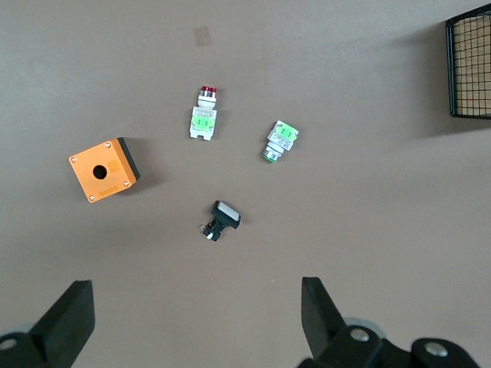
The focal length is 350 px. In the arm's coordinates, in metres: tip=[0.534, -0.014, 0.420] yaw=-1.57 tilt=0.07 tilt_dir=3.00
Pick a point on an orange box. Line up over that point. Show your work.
Orange box: pixel (105, 168)
Spot straight below the gripper: (218, 150)
Offset right in the image ≈ -0.172 m
Offset up in the image ≈ -0.016 m
Image right, in the arm's axes = (cos(yaw), sin(yaw)) = (cos(-1.57), sin(-1.57)) = (0.001, -1.000)
Image up, in the arm's axes = (-sin(yaw), cos(yaw)) = (1.000, 0.001)
Move = offset right × image right + offset up × image up = -0.172 × (0.001, -1.000) + (-0.016) × (1.000, 0.001) = (-0.016, 0.172) m
Goal = tip + move = (0.534, -0.014) + (-0.016, 0.172) = (0.518, 0.158) m
Length of the move = √((-0.016)² + 0.172²) = 0.173 m
Lined up before moving (within 0.02 m)? 0.173 ≥ 0.02, so no
